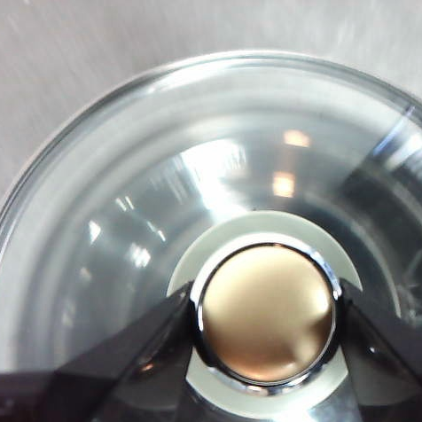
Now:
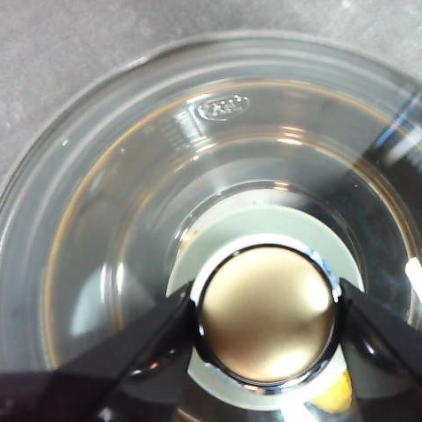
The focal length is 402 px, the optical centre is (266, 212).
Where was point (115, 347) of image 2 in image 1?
on the gripper
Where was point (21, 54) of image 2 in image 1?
[34, 121]
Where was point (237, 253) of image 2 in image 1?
moved
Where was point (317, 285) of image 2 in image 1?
moved
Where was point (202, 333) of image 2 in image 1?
moved
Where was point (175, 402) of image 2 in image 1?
on the gripper
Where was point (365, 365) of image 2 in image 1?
on the gripper
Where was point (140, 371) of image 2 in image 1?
on the gripper
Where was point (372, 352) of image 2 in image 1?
on the gripper
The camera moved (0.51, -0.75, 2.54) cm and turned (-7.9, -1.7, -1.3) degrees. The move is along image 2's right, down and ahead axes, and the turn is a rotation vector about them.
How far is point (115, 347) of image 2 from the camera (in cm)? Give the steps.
In image 1: it moves with the camera, so can't triangulate
Estimated depth ≈ 8.8 cm
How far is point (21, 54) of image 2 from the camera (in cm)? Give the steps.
In image 1: (34, 121)
Lens distortion: small
Without the rotation = (34, 121) rotated by (7.9, 1.7, 1.3) degrees = (43, 57)
Disparity in x = 43 - 21 = 22 px
Pixels from centre = 43 - 266 = -223 px
Depth = (focal length · move right - pixels from centre · move ahead) / disparity = (402 · 0.51 - (-223) · 2.54) / 22 = (205.02 - (-566.42)) / 22 = 771.44 / 22 = 35.1 cm
